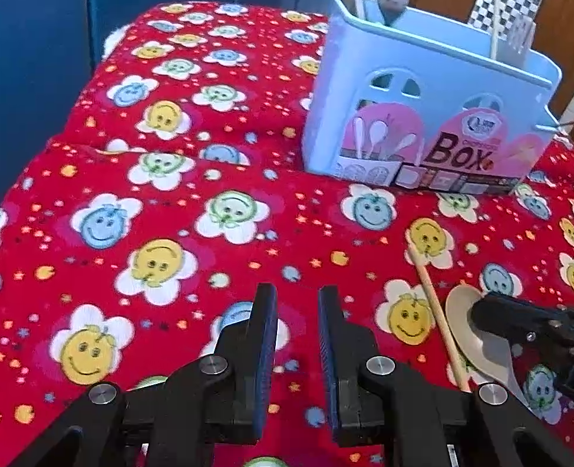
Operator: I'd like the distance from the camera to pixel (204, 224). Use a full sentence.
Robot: The distance from the camera to pixel (204, 224) is 19.7 centimetres.
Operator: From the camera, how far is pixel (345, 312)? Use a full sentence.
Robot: In this image, the depth of pixel (345, 312) is roughly 17.9 centimetres.
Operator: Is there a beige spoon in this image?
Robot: Yes
